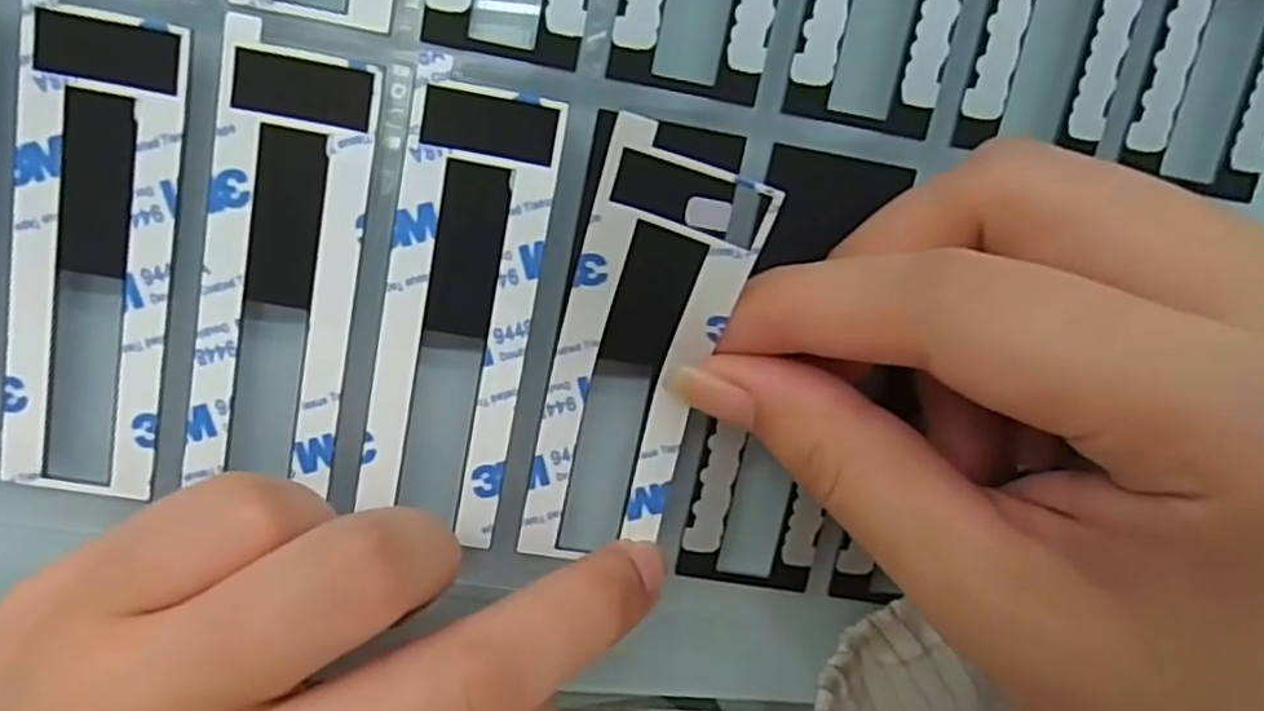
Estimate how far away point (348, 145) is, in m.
0.146
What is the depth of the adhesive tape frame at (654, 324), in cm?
14.6
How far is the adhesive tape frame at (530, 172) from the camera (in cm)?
15.2
